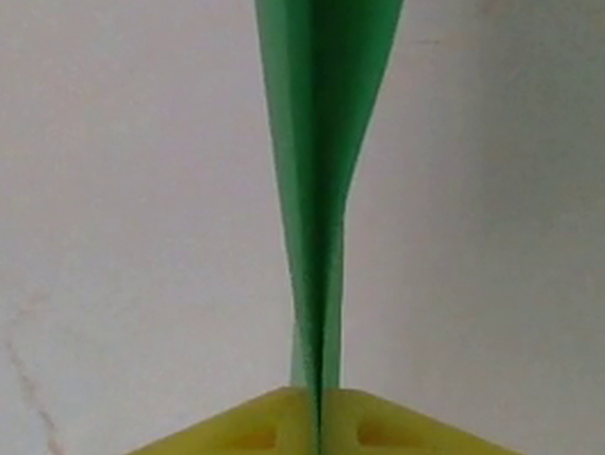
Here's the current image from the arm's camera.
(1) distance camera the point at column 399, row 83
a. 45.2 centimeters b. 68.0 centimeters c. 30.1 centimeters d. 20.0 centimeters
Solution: d
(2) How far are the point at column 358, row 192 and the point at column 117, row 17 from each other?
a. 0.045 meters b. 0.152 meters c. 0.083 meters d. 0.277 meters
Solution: c
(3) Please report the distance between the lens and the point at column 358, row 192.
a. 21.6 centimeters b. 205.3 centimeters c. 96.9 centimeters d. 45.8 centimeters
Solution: a
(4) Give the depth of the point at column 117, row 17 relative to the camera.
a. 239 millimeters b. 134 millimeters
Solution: a
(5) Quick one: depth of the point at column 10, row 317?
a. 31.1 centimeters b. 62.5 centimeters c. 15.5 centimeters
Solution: a
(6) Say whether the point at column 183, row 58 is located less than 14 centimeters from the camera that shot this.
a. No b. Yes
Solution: a
